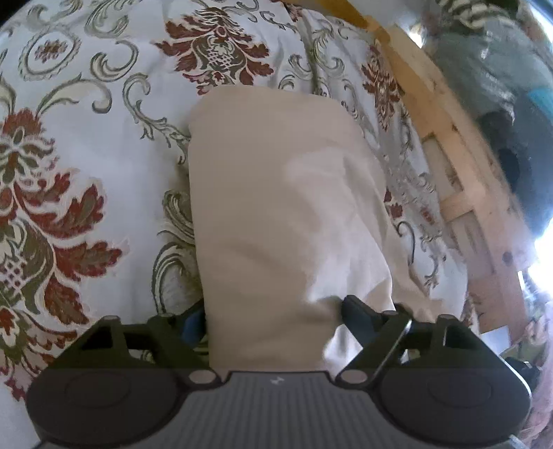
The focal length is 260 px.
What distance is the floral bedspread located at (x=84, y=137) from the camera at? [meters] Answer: Around 0.147 m.
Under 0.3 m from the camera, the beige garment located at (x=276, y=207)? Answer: Yes.
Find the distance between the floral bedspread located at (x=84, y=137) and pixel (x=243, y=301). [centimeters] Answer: Roughly 16.7 cm in a straight line.
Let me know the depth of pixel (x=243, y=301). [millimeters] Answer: Depth: 129 mm.
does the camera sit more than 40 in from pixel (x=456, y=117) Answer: No.
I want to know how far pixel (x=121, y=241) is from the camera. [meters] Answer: Depth: 0.142 m.
